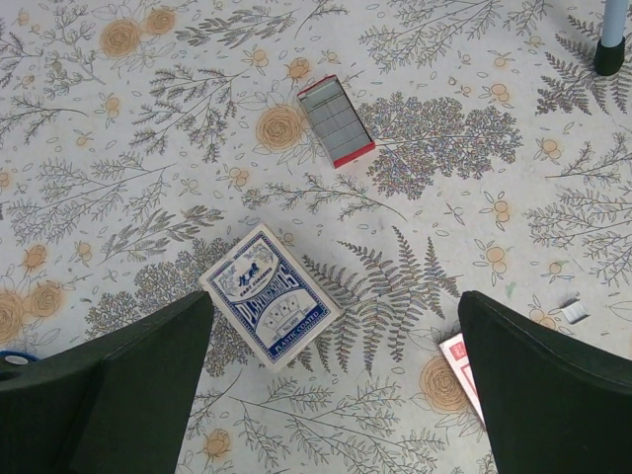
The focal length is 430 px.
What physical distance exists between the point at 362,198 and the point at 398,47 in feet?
0.44

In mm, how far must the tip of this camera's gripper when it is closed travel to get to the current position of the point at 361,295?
170

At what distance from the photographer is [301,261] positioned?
32.9 centimetres

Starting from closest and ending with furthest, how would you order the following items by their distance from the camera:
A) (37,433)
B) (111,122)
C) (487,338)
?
1. (37,433)
2. (487,338)
3. (111,122)

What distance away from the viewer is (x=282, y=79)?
36.3 centimetres

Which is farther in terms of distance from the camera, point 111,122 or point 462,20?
point 111,122

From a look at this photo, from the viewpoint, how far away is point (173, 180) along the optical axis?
36.3 cm

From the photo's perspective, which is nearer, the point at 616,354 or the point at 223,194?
the point at 616,354

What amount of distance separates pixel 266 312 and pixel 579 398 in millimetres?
249

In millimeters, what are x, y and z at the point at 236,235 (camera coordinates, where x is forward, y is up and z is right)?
(343, 1, -62)

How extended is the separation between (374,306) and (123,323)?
20.0 centimetres

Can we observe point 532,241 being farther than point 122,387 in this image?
Yes

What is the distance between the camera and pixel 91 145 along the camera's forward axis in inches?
15.16

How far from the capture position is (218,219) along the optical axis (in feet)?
1.15

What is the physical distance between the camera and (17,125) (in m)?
0.40

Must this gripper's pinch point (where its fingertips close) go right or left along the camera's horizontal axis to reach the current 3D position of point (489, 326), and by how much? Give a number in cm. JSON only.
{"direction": "right", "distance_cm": 4.1}

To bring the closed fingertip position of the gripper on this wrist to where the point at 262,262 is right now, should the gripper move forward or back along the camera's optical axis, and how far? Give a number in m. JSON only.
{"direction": "forward", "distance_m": 0.166}

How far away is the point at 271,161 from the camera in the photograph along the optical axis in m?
0.35

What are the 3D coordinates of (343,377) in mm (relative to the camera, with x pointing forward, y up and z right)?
(307, -102, 20)

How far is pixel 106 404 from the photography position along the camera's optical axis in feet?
0.27

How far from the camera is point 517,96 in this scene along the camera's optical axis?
323mm

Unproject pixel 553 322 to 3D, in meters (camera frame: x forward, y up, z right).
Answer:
(0.287, -0.060, 0.168)

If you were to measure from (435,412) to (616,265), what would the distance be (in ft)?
0.54

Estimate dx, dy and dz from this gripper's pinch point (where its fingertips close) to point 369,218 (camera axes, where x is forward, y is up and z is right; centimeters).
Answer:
(17.7, 3.4, 3.4)

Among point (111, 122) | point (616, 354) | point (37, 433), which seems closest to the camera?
point (37, 433)

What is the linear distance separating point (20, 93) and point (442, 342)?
43.5 centimetres

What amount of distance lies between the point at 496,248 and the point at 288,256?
0.500 feet
